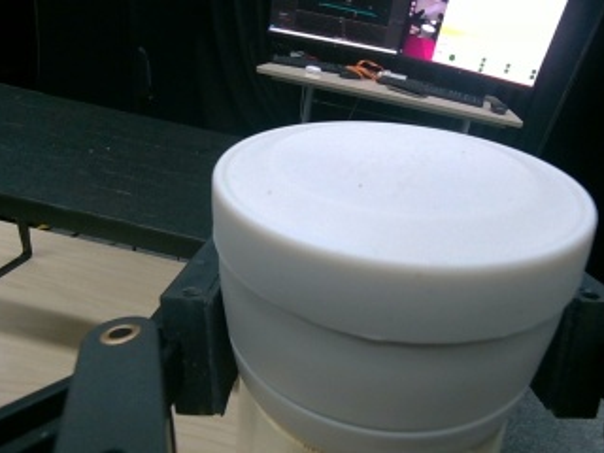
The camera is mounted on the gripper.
**Tell me the distance from the camera to the white-lidded jar at (402,274). Report lengths in inches. Reply in plain English.**
Somewhere near 1.9 inches.

**distance from camera to the point at (525,104) in inches? Reply in plain English.**
It's about 62.6 inches away.

**nearer the camera? the point at (34,168) or the point at (557,184)
Reply in plain English.**
The point at (557,184) is closest.

